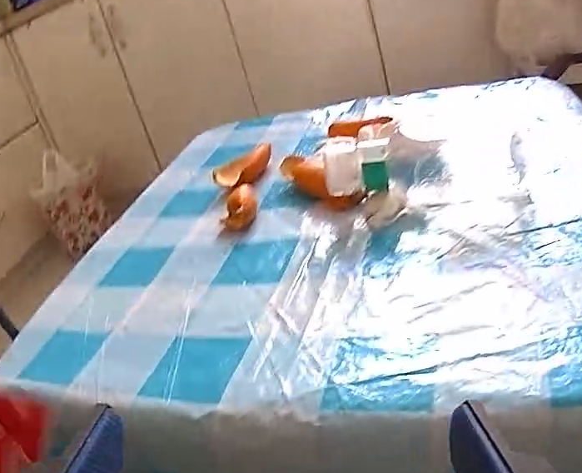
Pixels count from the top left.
<question>Tell me how far into the scene point x=549, y=347 sits, measured from the camera. Reply in plain English.</question>
<answer>Point x=549, y=347 sits 23.3 centimeters from the camera.</answer>
<question>Find the distance between point x=544, y=423 and the camera. Reply in plain English.</question>
<answer>Measured from the camera, point x=544, y=423 is 20.2 centimeters away.</answer>
<question>What's the straight distance from point x=260, y=52 over to point x=99, y=9? Reply in plain English.</question>
<answer>The Euclidean distance from point x=260, y=52 to point x=99, y=9 measures 50.7 centimeters.</answer>
<question>If you measured from the camera, how much farther would point x=260, y=52 be than point x=82, y=369? Reply in plain English.</question>
<answer>The range offset of point x=260, y=52 beyond point x=82, y=369 is 101.0 centimeters.</answer>
<question>What's the camera's distance to point x=101, y=27? Reply in plain English.</question>
<answer>From the look of it, point x=101, y=27 is 135.5 centimeters from the camera.</answer>
<question>Depth to point x=99, y=9, please. Reply in plain English.</question>
<answer>From the lens, point x=99, y=9 is about 132.8 centimeters away.</answer>
<question>How far from the camera would you say point x=477, y=74 is? Reply in plain English.</question>
<answer>In camera coordinates, point x=477, y=74 has a depth of 119.3 centimeters.</answer>
